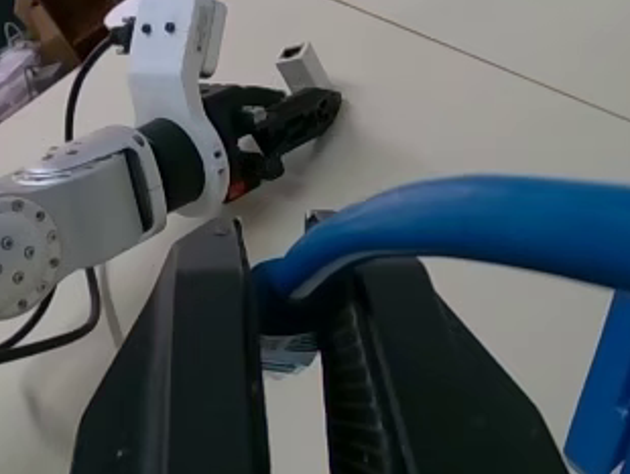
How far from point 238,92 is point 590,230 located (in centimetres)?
37.9

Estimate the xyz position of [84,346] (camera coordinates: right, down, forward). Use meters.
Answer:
(-0.121, 0.058, 0.419)

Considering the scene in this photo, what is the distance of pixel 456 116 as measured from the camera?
43.0 cm

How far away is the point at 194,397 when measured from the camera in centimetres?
6.5

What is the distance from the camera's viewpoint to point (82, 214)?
0.35 m

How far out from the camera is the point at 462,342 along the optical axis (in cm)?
7.4

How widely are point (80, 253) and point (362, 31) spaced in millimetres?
263

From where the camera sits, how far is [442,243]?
6.3 centimetres

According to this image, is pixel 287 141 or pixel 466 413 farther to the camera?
pixel 287 141

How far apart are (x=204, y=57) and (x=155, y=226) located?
90 millimetres

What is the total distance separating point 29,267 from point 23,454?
4.25 inches

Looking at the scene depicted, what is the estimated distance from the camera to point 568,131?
0.39 meters

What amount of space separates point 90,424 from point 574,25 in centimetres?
42.1

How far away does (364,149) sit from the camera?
0.44m

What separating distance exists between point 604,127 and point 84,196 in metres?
0.23

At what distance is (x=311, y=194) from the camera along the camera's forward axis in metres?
0.44

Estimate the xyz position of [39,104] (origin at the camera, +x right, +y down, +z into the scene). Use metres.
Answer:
(-0.247, -0.118, 0.696)

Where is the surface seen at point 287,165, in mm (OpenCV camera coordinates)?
(-16, -41, 462)

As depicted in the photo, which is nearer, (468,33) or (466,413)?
(466,413)

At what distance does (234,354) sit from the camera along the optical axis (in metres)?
0.07

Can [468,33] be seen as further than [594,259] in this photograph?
Yes
